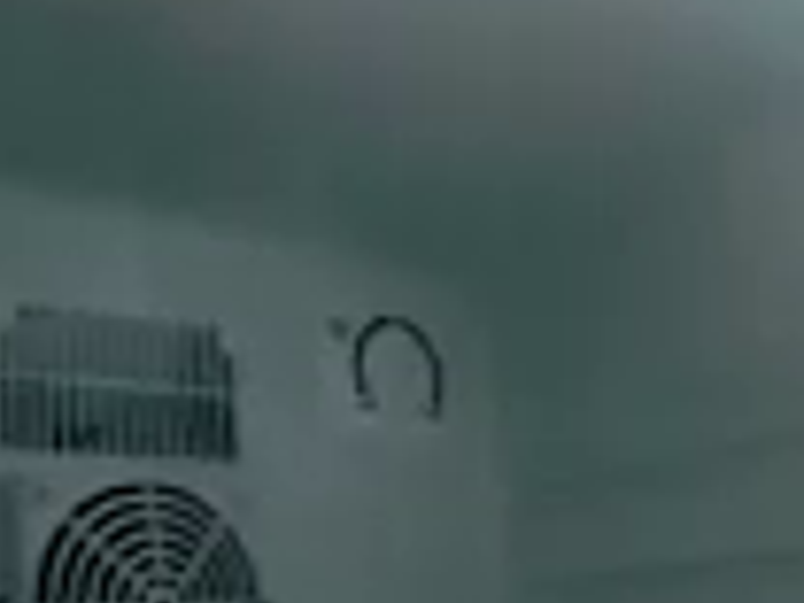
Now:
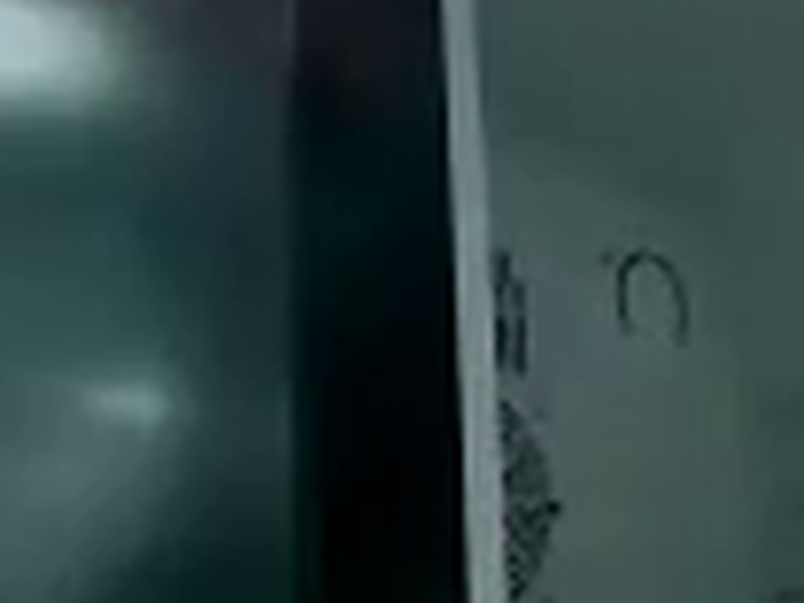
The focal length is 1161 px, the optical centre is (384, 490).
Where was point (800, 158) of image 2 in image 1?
[554, 209]
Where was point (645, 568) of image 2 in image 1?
out of view
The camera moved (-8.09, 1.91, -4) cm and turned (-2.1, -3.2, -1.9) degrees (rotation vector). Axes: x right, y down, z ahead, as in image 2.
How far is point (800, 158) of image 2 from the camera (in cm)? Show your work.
Same point in image 1: (554, 209)
Lens distortion: too large to triangulate
Estimated depth ~ 45.5 cm
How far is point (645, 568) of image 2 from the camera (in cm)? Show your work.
Same point in image 1: out of view, so can't triangulate
Estimated depth ~ 46.2 cm
